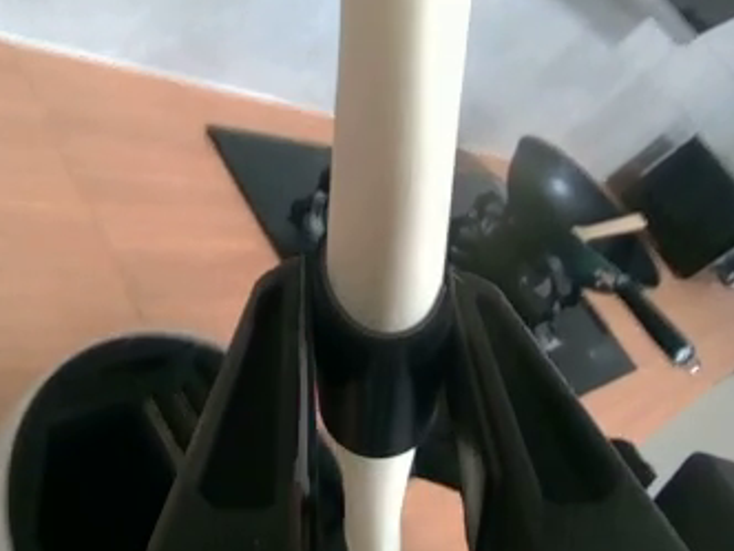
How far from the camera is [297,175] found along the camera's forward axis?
0.853m

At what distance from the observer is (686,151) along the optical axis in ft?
5.884

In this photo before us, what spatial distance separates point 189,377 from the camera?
251mm

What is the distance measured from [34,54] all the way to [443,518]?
0.560 meters

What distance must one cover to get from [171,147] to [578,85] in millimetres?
837

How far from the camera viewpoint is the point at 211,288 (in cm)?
62.9

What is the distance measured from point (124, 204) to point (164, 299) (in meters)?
0.102

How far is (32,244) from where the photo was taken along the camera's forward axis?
1.676 ft

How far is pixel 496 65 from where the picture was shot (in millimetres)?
1080

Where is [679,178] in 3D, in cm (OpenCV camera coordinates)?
(75.4, -23.3, 179.7)

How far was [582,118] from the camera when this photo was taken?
1428mm

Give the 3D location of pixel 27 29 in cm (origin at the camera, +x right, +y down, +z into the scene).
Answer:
(-31.4, -22.6, 65.9)

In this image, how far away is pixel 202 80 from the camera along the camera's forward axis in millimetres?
847

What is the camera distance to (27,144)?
57.3cm

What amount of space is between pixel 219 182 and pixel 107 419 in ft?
1.801

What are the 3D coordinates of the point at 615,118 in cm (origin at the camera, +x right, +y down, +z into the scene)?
(50.1, -31.5, 150.7)

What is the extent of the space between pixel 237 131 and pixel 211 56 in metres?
0.093

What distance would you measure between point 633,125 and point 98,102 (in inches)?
48.22
